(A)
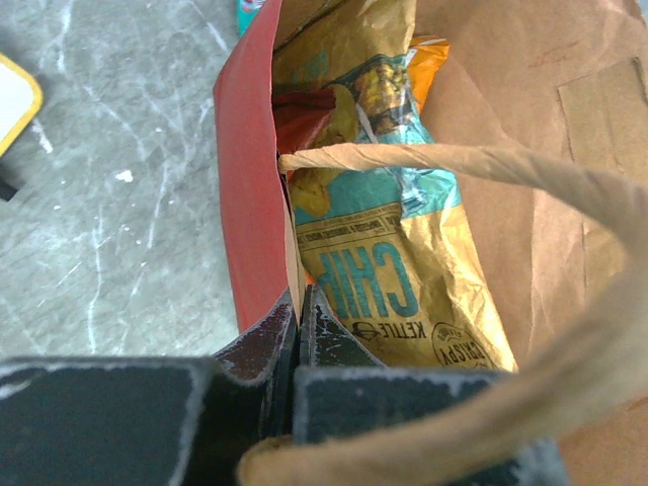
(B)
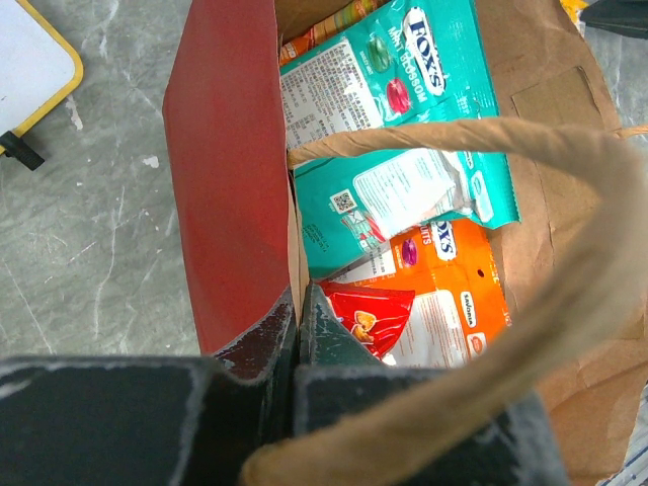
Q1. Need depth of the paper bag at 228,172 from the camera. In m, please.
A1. Estimated at 0.191 m.

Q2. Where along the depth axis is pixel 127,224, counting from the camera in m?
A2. I'd estimate 0.349 m.

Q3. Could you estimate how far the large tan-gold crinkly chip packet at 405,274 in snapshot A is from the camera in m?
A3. Roughly 0.209 m.

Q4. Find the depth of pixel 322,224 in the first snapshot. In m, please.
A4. It's 0.222 m away.

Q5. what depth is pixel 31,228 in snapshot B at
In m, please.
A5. Maybe 0.327 m.

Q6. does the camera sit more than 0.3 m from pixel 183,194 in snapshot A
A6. Yes

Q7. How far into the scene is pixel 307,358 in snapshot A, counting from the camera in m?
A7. Roughly 0.081 m.

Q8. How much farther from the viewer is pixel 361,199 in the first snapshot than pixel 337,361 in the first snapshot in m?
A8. About 0.130 m further away.

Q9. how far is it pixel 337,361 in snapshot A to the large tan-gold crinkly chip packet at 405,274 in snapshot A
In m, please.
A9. Just about 0.137 m.

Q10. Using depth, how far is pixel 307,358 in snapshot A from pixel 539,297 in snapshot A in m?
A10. Looks like 0.202 m.

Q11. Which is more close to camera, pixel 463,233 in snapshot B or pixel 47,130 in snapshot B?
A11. Pixel 463,233 in snapshot B, I think.

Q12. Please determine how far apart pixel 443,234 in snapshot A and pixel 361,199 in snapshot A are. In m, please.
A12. Around 0.046 m.

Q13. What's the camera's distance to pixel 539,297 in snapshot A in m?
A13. Looks like 0.234 m.

